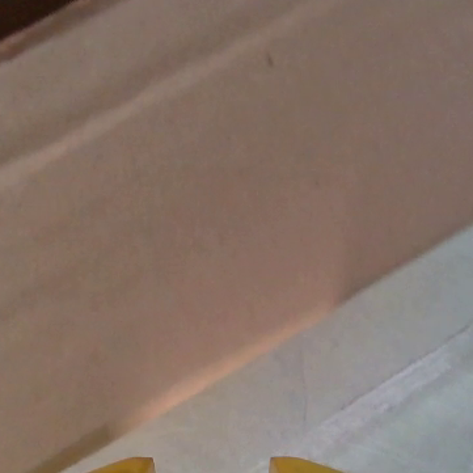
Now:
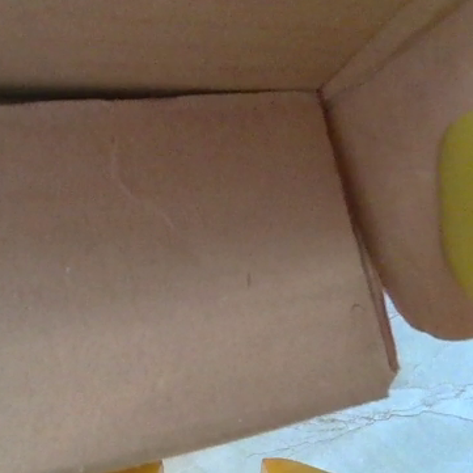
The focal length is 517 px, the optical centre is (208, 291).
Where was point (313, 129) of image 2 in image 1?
out of view
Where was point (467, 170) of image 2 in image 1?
out of view
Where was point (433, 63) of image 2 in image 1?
out of view
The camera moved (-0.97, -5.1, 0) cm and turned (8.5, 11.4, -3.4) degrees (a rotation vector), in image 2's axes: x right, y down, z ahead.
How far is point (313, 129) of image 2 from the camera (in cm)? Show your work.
Same point in image 1: out of view, so can't triangulate
Estimated depth ≈ 5.7 cm
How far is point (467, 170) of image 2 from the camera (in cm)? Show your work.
Same point in image 1: out of view, so can't triangulate
Estimated depth ≈ 4.1 cm
